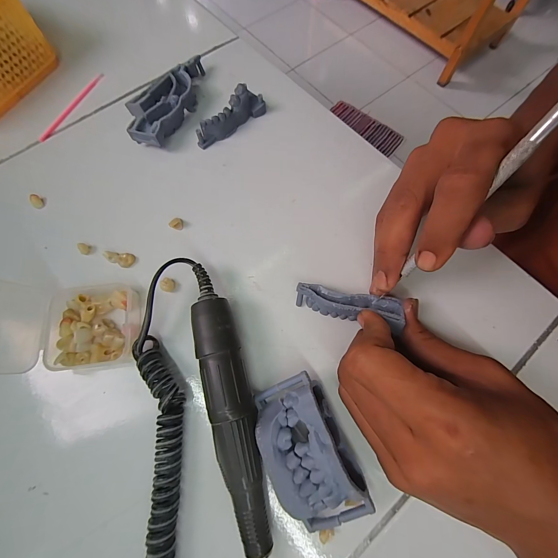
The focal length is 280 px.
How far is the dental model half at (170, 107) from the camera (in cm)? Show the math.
Edges: (127, 131), (205, 73)
True size ~ 9.1 cm
Apparent size = sqrt((205 - 127)**2 + (131 - 73)**2) = 97 px
Depth = focal length * true size / apparent size = 280 * 9.1 / 97 = 26.3 cm
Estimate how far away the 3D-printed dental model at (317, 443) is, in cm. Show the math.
Edges: (275, 384), (338, 526)
True size ~ 9.2 cm
Apparent size = sqrt((338 - 275)**2 + (526 - 384)**2) = 155 px
Depth = focal length * true size / apparent size = 280 * 9.2 / 155 = 16.6 cm
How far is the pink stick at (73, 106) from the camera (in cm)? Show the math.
Edges: (100, 74), (40, 142)
True size ~ 8.8 cm
Apparent size = sqrt((100 - 40)**2 + (142 - 74)**2) = 91 px
Depth = focal length * true size / apparent size = 280 * 8.8 / 91 = 27.1 cm
